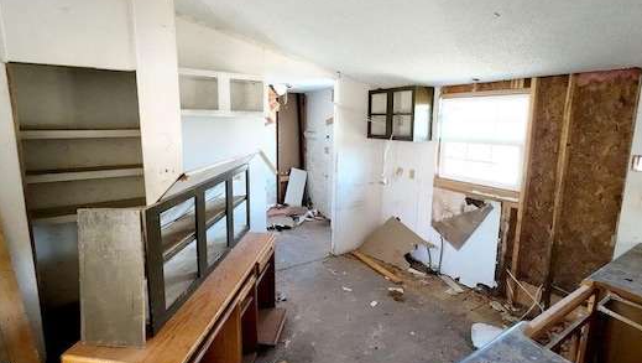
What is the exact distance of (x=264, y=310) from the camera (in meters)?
2.73

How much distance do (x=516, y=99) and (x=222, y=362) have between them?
320cm

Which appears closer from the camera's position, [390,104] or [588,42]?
[588,42]

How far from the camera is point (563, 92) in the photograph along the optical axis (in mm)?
2510

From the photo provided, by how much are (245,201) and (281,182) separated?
3.22m

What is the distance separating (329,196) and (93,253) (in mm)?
4261

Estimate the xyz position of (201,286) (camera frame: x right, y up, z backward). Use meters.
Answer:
(-0.69, -0.60, -1.75)

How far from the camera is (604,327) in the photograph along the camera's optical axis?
5.54 feet

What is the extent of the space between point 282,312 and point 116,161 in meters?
1.80

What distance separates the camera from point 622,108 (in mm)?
2222

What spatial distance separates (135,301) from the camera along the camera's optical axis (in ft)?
4.01

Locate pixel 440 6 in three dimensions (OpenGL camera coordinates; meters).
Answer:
(0.66, 0.96, -1.63)

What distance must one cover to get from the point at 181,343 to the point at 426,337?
199 centimetres

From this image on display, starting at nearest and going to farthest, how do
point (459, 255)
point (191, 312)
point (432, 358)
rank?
point (191, 312) < point (432, 358) < point (459, 255)

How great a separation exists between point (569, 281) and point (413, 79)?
89.7 inches

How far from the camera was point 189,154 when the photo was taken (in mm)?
2807

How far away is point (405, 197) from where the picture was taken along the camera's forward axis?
3.92 m

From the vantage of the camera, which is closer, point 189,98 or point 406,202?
point 189,98

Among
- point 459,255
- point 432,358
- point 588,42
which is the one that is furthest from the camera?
point 459,255

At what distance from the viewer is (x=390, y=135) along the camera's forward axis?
11.8ft

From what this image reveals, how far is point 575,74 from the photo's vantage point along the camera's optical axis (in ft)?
7.92

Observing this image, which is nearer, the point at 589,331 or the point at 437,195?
the point at 589,331

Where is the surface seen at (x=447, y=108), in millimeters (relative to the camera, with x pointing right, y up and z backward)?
(1392, 818, -3347)
